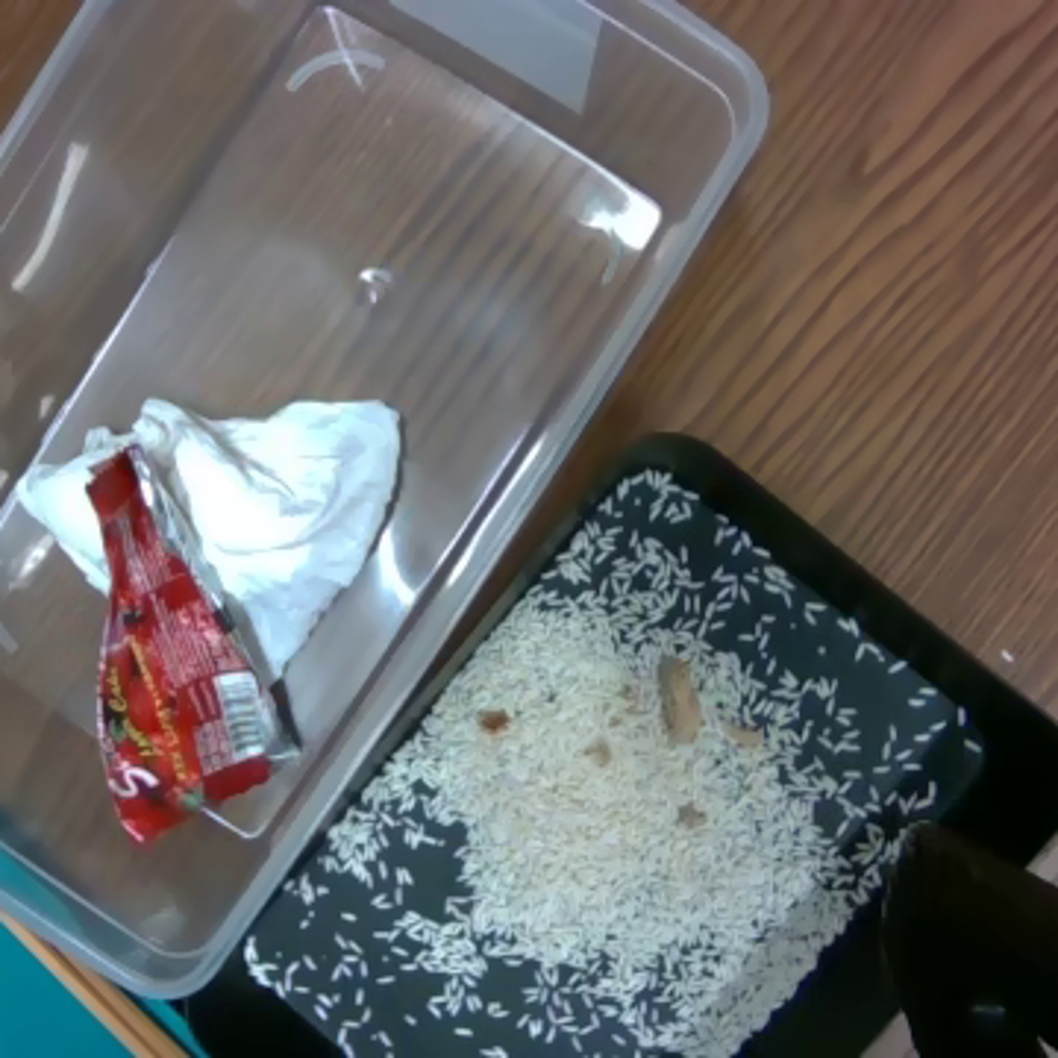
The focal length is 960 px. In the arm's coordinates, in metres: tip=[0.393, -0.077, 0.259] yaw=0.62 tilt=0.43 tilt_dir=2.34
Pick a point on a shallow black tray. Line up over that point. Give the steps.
Shallow black tray: at (1009, 733)
Where the gripper would land: (480, 615)
Offset right in the image ~ 0.183 m
Offset up in the image ~ -0.037 m
Image right, in the arm's axes = (cos(yaw), sin(yaw)) = (cos(0.62), sin(0.62)) = (0.814, 0.581)
Image up, in the arm's axes = (-sin(yaw), cos(yaw)) = (-0.581, 0.814)
Move = offset right * image right + offset up * image up = 0.183 * (0.814, 0.581) + (-0.037) * (-0.581, 0.814) = (0.170, 0.076) m
New position = tip + move = (0.393, -0.077) + (0.170, 0.076) = (0.563, -0.001) m
Distance to move = sqrt(0.170**2 + 0.076**2) = 0.186 m
Lined up already (within 0.02 m)? 0.186 >= 0.02, so no
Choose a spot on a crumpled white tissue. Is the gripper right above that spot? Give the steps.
Crumpled white tissue: at (277, 483)
Where the gripper would land: (480, 615)
Offset right in the image ~ -0.073 m
Offset up in the image ~ 0.049 m
Image right, in the arm's axes = (cos(yaw), sin(yaw)) = (cos(0.62), sin(0.62)) = (0.814, 0.581)
Image up, in the arm's axes = (-sin(yaw), cos(yaw)) = (-0.581, 0.814)
Move = offset right * image right + offset up * image up = -0.073 * (0.814, 0.581) + 0.049 * (-0.581, 0.814) = (-0.088, -0.003) m
New position = tip + move = (0.393, -0.077) + (-0.088, -0.003) = (0.305, -0.080) m
Distance to move = sqrt((-0.088)**2 + (-0.003)**2) = 0.088 m
Lined up (within 0.02 m)? 0.088 >= 0.02, so no
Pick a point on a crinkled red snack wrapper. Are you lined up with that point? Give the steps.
Crinkled red snack wrapper: at (168, 662)
Where the gripper would land: (480, 615)
Offset right in the image ~ -0.110 m
Offset up in the image ~ -0.015 m
Image right, in the arm's axes = (cos(yaw), sin(yaw)) = (cos(0.62), sin(0.62)) = (0.814, 0.581)
Image up, in the arm's axes = (-sin(yaw), cos(yaw)) = (-0.581, 0.814)
Move = offset right * image right + offset up * image up = -0.110 * (0.814, 0.581) + (-0.015) * (-0.581, 0.814) = (-0.081, -0.076) m
New position = tip + move = (0.393, -0.077) + (-0.081, -0.076) = (0.312, -0.153) m
Distance to move = sqrt((-0.081)**2 + (-0.076)**2) = 0.111 m
Lined up (within 0.02 m)? 0.111 >= 0.02, so no
